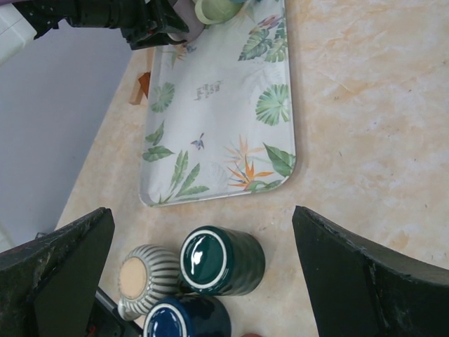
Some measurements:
Q: If the arm was aimed at the dark teal mug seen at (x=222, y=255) but stopped at the handle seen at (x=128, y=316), on which side of its target did it miss, right or left?
A: left
Q: In a mirror-image copy of this picture, where would the handle be relative to the dark teal mug: right or left?
A: right
